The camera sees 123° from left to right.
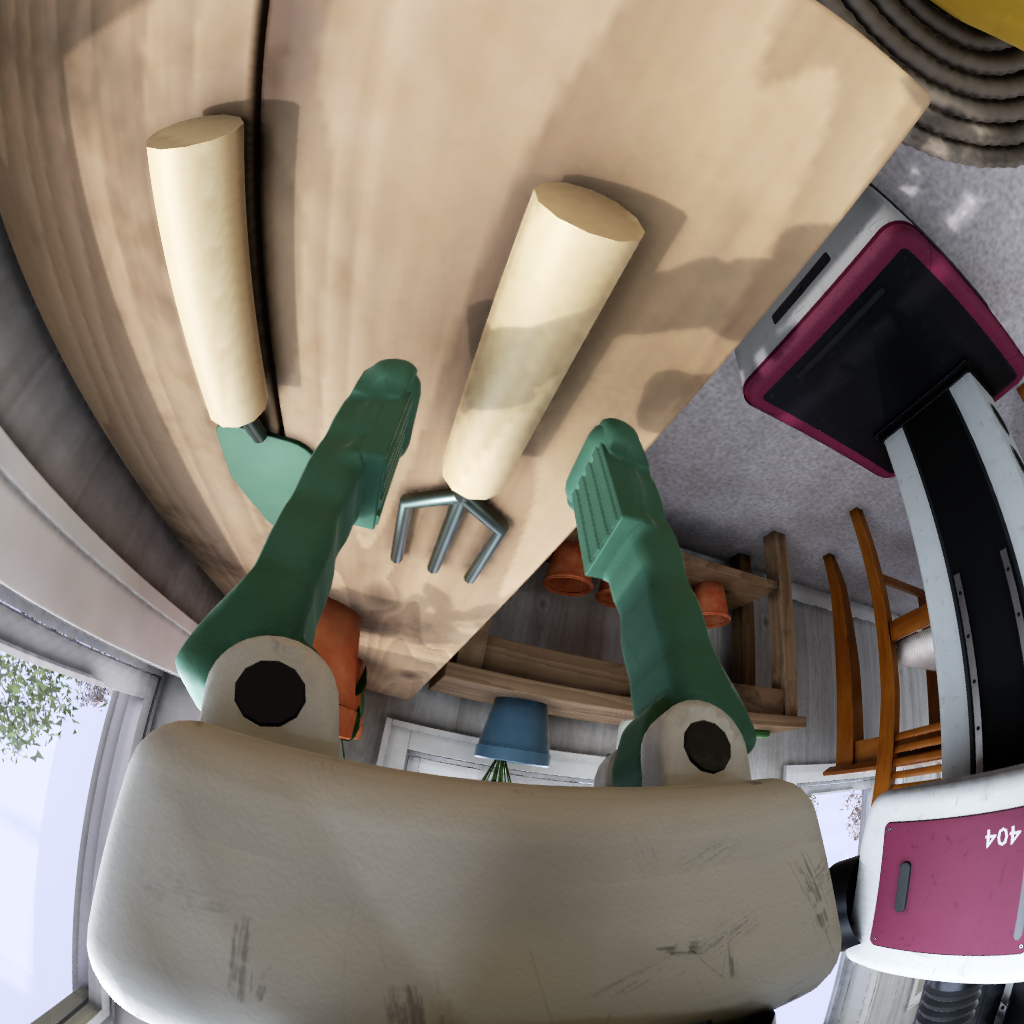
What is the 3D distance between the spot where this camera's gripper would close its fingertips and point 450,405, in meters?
0.04

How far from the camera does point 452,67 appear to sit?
7.1 centimetres

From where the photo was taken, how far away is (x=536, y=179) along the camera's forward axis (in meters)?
0.09

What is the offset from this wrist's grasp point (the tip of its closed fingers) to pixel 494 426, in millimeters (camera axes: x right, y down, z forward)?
(-1, -3, 4)

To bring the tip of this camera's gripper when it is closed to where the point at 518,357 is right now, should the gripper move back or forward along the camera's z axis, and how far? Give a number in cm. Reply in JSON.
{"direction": "back", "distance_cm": 2.0}

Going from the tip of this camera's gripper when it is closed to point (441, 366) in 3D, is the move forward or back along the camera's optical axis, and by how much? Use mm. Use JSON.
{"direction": "forward", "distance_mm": 20}

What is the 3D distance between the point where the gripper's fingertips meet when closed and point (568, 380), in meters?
0.04

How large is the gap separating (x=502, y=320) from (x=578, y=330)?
1.9 centimetres

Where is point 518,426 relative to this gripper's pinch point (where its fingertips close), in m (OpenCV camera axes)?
(0.006, -0.003, 0.004)

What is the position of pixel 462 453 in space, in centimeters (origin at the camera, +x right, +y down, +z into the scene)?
(-1.6, -1.9, 15.5)

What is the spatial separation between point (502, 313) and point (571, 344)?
0.02 meters

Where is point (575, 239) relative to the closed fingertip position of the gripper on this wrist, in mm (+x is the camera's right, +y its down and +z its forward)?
(17, -32, -50)

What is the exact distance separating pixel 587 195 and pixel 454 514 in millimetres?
158

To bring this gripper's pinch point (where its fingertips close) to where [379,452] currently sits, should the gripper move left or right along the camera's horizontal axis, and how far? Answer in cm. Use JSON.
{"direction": "left", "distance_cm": 2.3}

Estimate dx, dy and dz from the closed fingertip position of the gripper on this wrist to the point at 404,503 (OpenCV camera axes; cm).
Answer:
(-4.7, 1.8, 9.1)

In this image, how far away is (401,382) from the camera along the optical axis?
113 mm

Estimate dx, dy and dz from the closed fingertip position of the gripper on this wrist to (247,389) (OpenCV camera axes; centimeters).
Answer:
(-9.0, -2.2, 1.4)

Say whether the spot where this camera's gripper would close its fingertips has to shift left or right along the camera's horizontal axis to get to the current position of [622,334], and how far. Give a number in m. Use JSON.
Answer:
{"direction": "right", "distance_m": 0.036}

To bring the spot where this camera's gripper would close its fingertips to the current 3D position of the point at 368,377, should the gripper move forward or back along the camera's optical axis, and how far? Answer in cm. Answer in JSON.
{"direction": "back", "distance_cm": 2.2}

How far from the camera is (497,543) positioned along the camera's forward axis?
9.61 inches
